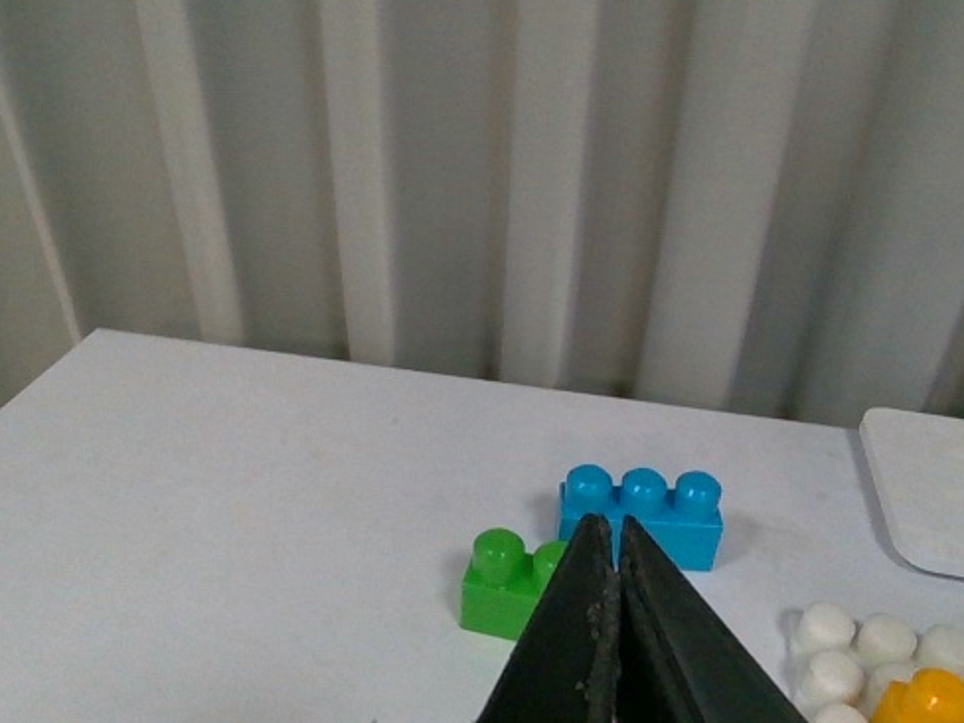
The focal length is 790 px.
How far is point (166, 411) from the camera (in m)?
0.60
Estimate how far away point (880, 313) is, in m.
0.61
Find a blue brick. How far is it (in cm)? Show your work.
Position in the image: (680, 516)
Edges: (560, 511), (722, 523)
Size in pixels = √((722 - 560)² + (523 - 511)²) = 162 px
Real size ≈ 9.6 cm
Distance = focal length × real size / size in pixels = 790 × 9.6 / 162 = 46.8 cm
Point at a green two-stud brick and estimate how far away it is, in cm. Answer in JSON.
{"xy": [506, 579], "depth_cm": 41.0}
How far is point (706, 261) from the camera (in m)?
0.61
